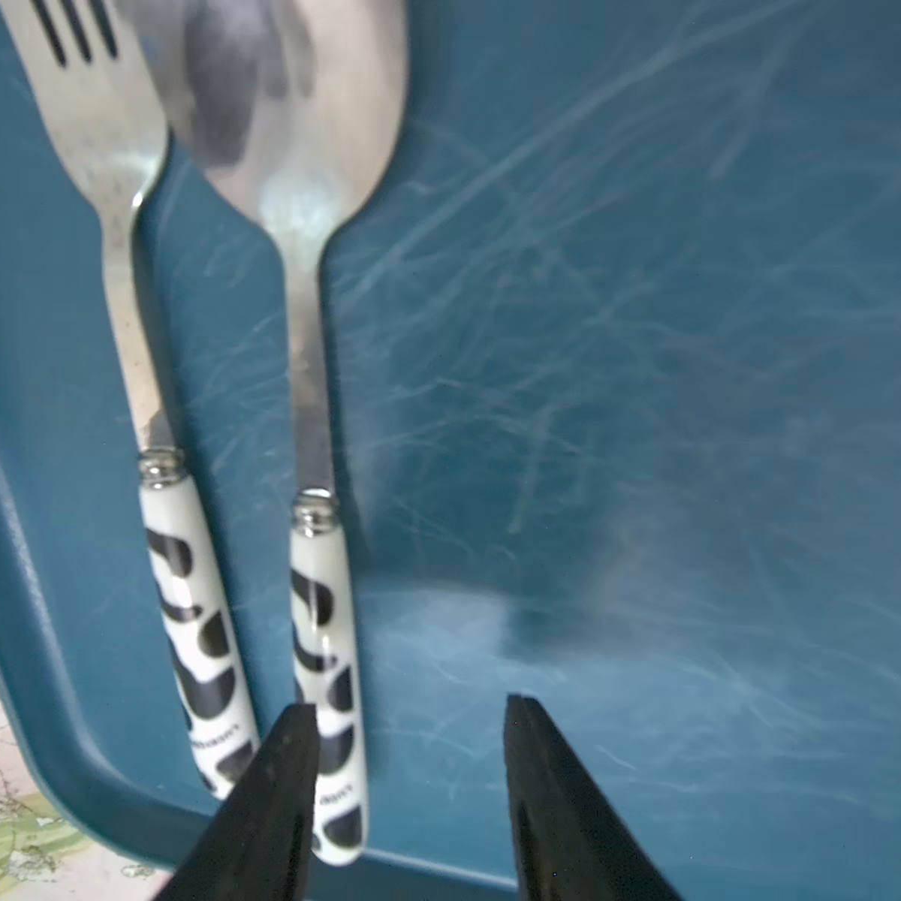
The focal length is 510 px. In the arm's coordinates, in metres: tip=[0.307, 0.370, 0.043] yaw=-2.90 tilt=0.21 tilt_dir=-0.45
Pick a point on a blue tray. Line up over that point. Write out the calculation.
Blue tray: at (730, 270)
Spot straight below the gripper: (424, 648)
Gap right in the picture ≈ 0.049 m
Gap up in the picture ≈ 0.078 m
Picture right, in the arm's axes = (cos(yaw), sin(yaw)) = (cos(-2.90), sin(-2.90)) = (-0.971, -0.239)
Picture up, in the arm's axes = (-sin(yaw), cos(yaw)) = (0.239, -0.971)
Move = gap right * picture right + gap up * picture up = 0.049 * (-0.971, -0.239) + 0.078 * (0.239, -0.971) = (-0.029, -0.087) m
New position = tip + move = (0.307, 0.370) + (-0.029, -0.087) = (0.278, 0.283) m
Distance to move = sqrt((-0.029)^2 + (-0.087)^2) = 0.092 m
Lined up to begin with (within 0.02 m)? 0.092 >= 0.02, so no
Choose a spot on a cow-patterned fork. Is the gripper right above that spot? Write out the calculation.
Cow-patterned fork: at (90, 79)
Spot straight below the gripper: (424, 648)
Gap right in the picture ≈ -0.057 m
Gap up in the picture ≈ 0.105 m
Picture right, in the arm's axes = (cos(yaw), sin(yaw)) = (cos(-2.90), sin(-2.90)) = (-0.971, -0.239)
Picture up, in the arm's axes = (-sin(yaw), cos(yaw)) = (0.239, -0.971)
Move = gap right * picture right + gap up * picture up = -0.057 * (-0.971, -0.239) + 0.105 * (0.239, -0.971) = (0.080, -0.088) m
New position = tip + move = (0.307, 0.370) + (0.080, -0.088) = (0.387, 0.282) m
Distance to move = sqrt(0.080^2 + (-0.088)^2) = 0.119 m
Lined up (within 0.02 m)? 0.119 >= 0.02, so no
